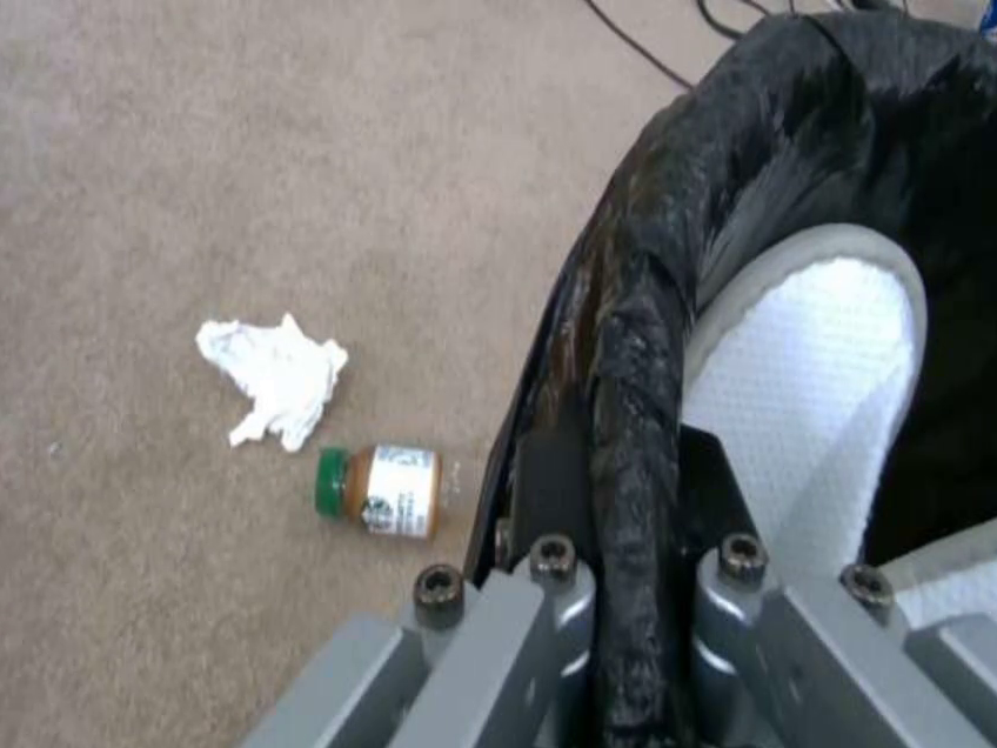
What does the small green-capped bottle measure lengthwise? (in centimeters) Leave out the unit. Answer: 9.1
Checking: how far is the white tissue from the small green-capped bottle? (in centimeters) Leave out the unit. Answer: 13.1
